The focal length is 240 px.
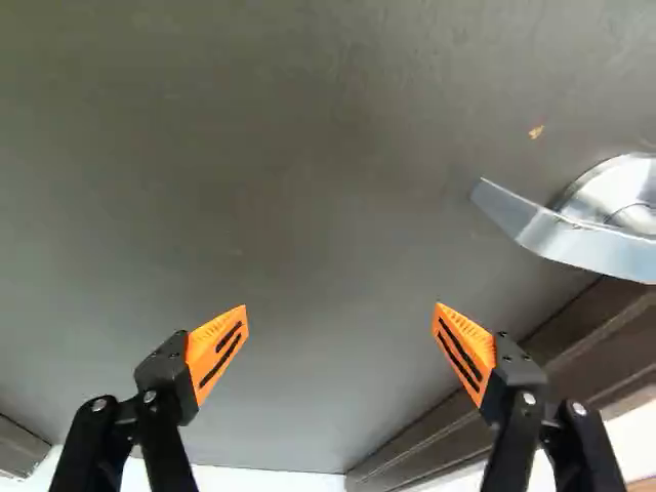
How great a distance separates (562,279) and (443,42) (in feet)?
0.766

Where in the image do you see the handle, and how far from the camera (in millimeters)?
(565, 237), 122 millimeters

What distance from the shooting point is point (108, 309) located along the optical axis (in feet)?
0.873

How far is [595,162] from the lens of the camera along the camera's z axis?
16.2cm

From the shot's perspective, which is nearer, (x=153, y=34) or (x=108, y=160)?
(x=153, y=34)

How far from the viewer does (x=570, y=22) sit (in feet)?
0.385

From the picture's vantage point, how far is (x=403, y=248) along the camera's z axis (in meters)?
0.207

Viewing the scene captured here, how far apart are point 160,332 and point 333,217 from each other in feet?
0.873

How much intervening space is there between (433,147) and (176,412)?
0.199 metres

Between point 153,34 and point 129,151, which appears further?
point 129,151

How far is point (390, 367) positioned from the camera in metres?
0.335

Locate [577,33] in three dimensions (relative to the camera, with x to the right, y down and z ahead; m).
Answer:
(0.126, -0.117, 0.120)

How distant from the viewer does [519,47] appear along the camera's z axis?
12.5 cm

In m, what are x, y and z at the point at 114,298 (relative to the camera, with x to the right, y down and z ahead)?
(-0.236, 0.046, 0.254)

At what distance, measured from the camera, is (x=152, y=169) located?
0.166 m

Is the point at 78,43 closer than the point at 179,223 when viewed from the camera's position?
Yes

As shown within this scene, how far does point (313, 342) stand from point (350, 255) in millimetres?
142

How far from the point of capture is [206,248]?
0.209 meters
